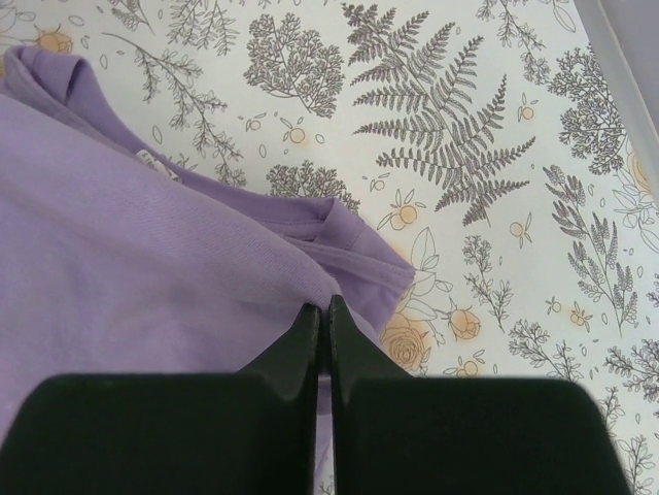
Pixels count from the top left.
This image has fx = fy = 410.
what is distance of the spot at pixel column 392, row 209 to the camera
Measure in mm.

Approximately 241 millimeters.

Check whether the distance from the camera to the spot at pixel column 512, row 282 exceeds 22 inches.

No.

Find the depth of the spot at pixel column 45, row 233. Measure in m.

Approximately 0.209 meters.

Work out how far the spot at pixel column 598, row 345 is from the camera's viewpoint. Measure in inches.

Approximately 9.4 inches.

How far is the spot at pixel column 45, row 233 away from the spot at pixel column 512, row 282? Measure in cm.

Approximately 26.1 centimeters.

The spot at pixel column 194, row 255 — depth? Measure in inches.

Approximately 5.9 inches.

